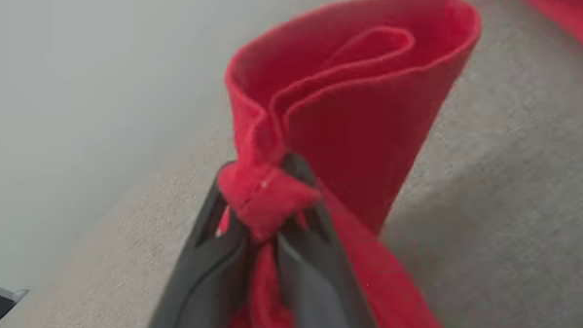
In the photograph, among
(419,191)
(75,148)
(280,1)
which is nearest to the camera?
(419,191)

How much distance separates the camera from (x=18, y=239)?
85.7 cm

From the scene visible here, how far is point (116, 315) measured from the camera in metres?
0.33

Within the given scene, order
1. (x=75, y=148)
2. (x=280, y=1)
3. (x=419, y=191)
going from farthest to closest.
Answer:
(x=75, y=148)
(x=280, y=1)
(x=419, y=191)

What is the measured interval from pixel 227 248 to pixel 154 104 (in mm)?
684

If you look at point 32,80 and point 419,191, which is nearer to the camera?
point 419,191

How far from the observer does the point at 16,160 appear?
0.74 meters

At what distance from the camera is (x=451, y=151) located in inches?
8.18

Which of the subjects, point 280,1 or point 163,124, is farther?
point 163,124

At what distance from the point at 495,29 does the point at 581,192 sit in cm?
9.4

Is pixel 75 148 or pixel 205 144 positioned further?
pixel 75 148

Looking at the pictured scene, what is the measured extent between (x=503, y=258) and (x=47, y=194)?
31.49 inches

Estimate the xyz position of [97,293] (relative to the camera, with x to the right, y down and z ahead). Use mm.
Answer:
(-151, 101, 369)

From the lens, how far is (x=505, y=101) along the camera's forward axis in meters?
0.20

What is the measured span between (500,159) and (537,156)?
1.3cm

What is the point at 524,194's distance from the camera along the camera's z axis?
0.583 ft

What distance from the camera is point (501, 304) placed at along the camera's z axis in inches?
6.49

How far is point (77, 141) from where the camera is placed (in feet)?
2.44

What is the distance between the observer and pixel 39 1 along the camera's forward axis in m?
0.60

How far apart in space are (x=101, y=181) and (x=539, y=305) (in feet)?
2.50

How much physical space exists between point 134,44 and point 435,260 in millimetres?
582

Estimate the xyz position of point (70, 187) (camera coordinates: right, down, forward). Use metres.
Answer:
(-0.379, 0.041, 0.802)

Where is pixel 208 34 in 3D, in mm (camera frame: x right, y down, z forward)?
(-119, -184, 670)
